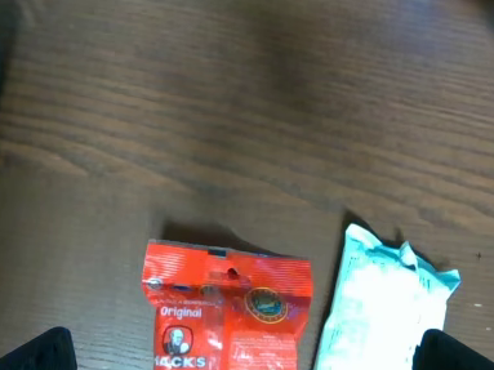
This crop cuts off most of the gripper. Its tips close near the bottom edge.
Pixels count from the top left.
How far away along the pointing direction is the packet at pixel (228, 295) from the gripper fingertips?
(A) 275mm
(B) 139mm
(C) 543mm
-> (B) 139mm
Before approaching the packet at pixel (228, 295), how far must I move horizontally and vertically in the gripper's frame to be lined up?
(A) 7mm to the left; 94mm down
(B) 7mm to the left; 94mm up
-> (A) 7mm to the left; 94mm down
